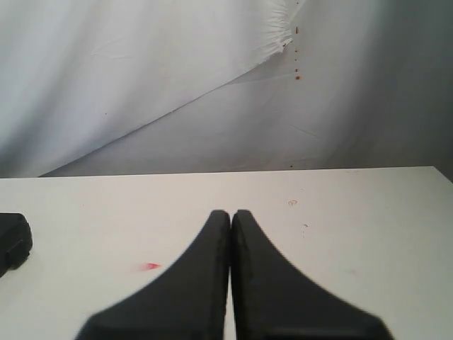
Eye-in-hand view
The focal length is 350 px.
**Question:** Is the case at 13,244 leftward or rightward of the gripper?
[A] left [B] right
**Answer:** A

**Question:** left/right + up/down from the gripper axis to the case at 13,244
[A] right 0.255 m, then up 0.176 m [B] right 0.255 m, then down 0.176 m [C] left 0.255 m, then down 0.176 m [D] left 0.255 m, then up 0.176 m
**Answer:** C

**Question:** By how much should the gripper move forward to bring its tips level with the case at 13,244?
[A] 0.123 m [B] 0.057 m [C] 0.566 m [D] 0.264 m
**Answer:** D

